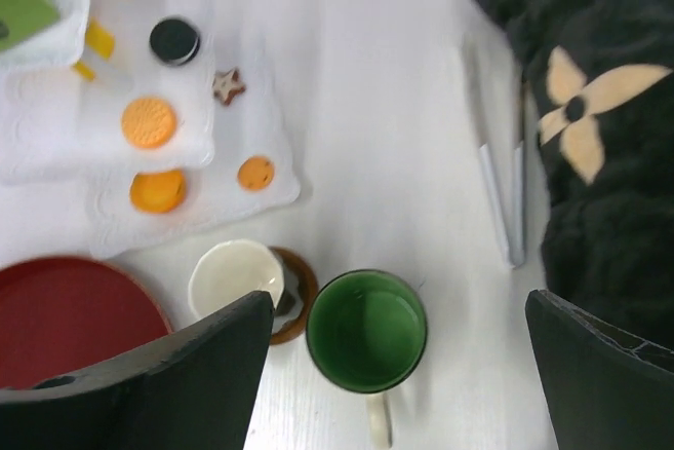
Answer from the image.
(1) From this view, does the orange disc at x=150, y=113 appear wider than 90 mm?
[1] No [2] Yes
Solution: 1
(2) Getting the orange disc to the brown coaster at x=291, y=329 means moving it which way on screen, right or left?
[1] right [2] left
Solution: 1
(3) which direction does the orange disc need to be dragged to reach the green-lined mug, right or left?
[1] right [2] left
Solution: 1
(4) The brown coaster at x=291, y=329 won't move. To reach it, does the orange disc go up or down in the image?
[1] up [2] down
Solution: 2
(5) Which vertical direction in the frame gets the green-lined mug over to the orange disc?
[1] up [2] down
Solution: 1
